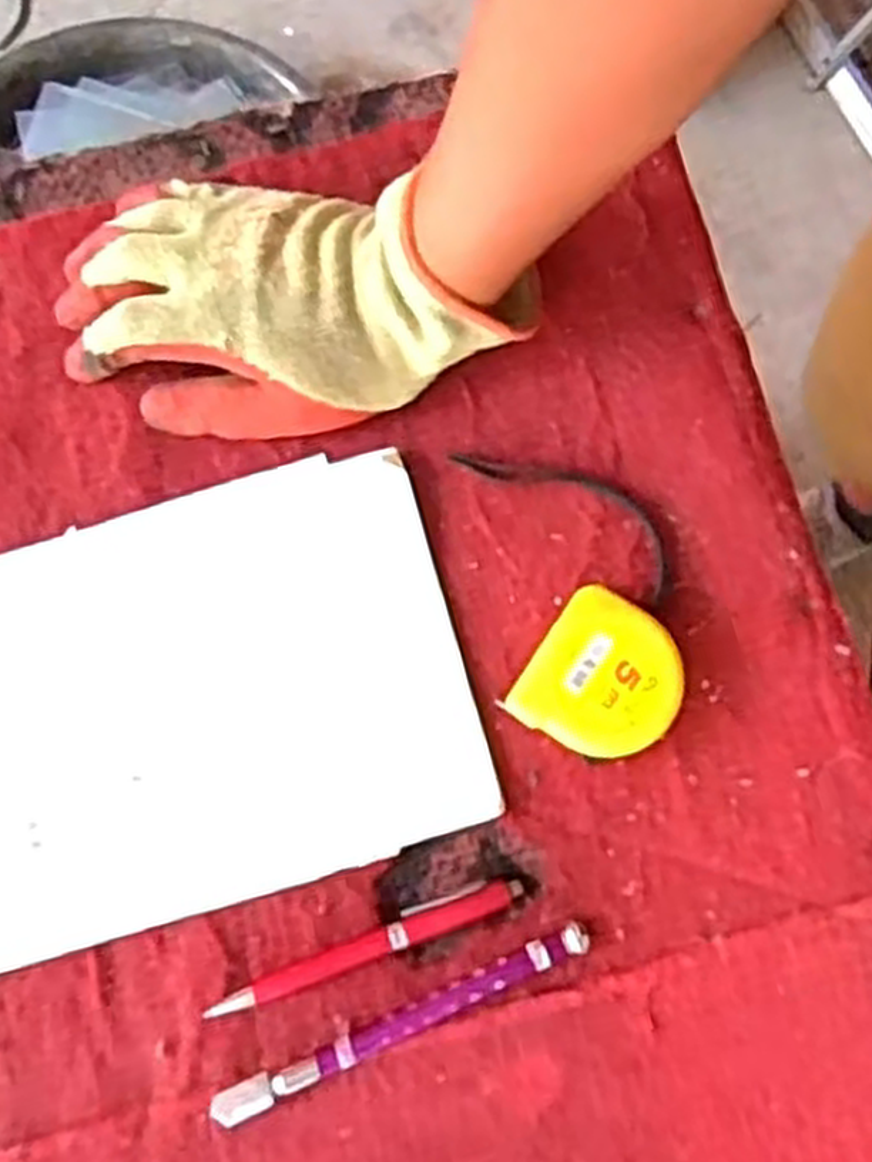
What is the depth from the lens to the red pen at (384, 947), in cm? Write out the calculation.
Edges: (203, 1014), (525, 886)
Physical size across the view ≈ 14.8 cm
Apparent size = √((525 − 203)² + (1014 − 886)²) = 347 px
Focal length ≈ 1120 px
Distance = focal length × physical size ÷ apparent size = 1120 × 14.8 ÷ 347 = 47.8 cm
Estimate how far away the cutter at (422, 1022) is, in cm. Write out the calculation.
Edges: (210, 1120), (591, 935)
Physical size across the view ≈ 17.8 cm
Apparent size = √((591 − 210)² + (1120 − 935)²) = 424 px
Distance = focal length × physical size ÷ apparent size = 1120 × 17.8 ÷ 424 = 47.0 cm
